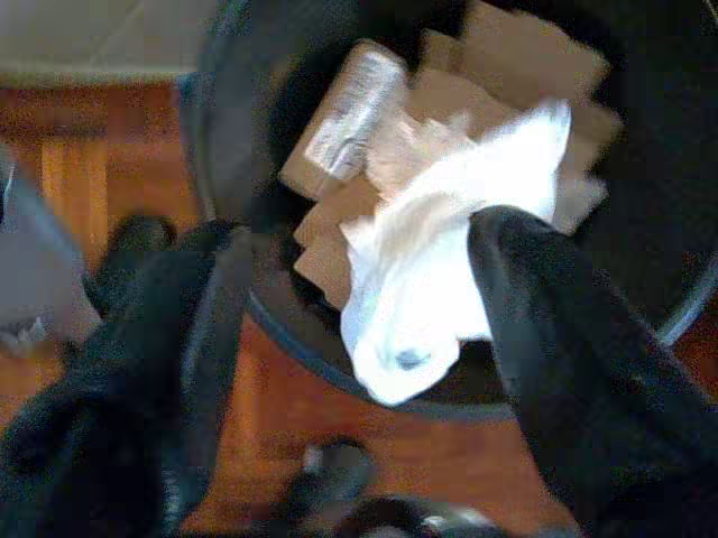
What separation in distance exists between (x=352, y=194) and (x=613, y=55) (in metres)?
0.184

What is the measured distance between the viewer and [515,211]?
0.089 m

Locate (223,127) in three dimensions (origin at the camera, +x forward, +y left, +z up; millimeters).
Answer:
(271, 80, 83)

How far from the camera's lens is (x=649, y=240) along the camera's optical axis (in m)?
0.270

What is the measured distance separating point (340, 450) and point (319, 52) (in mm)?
443

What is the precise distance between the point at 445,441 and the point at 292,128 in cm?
41.2

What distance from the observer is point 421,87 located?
328mm

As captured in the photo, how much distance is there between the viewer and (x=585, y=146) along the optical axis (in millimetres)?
293

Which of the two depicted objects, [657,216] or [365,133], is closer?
[657,216]

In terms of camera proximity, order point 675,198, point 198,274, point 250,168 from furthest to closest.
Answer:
point 250,168
point 675,198
point 198,274

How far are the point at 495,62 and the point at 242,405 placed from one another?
0.468 metres

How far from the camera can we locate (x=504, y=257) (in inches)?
3.19

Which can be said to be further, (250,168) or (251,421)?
(251,421)

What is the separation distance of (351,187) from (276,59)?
0.100m

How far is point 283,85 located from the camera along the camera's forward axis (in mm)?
309

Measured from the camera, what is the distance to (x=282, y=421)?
55.3 centimetres

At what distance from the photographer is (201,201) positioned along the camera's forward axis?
0.855ft

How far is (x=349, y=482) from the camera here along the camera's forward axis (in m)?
0.543

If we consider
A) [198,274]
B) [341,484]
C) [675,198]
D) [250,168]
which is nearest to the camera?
[198,274]

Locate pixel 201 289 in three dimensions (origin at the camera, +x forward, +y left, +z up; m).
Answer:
(0.068, 0.023, -0.004)

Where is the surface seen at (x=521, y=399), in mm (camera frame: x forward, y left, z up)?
(76, -28, -22)

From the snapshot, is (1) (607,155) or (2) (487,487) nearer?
(1) (607,155)

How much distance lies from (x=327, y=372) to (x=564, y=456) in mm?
196
